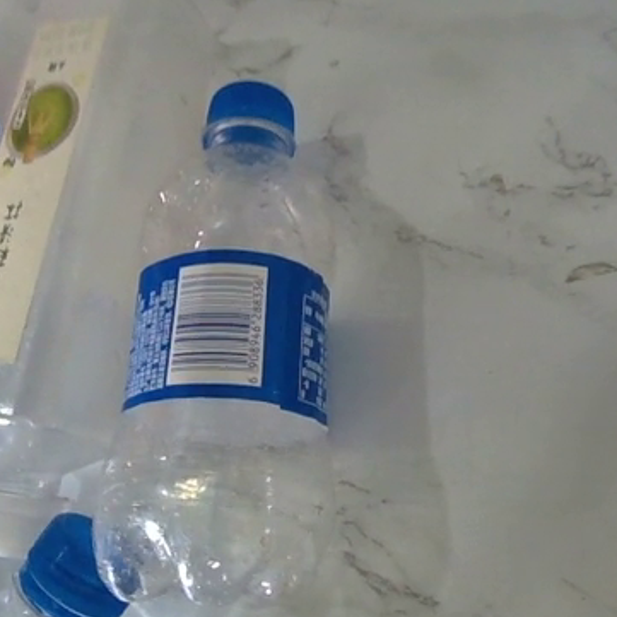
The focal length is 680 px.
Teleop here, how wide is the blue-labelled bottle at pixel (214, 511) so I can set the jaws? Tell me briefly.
Just about 5 centimeters.
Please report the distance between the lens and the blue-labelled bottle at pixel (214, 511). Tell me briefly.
Roughly 16 centimeters.
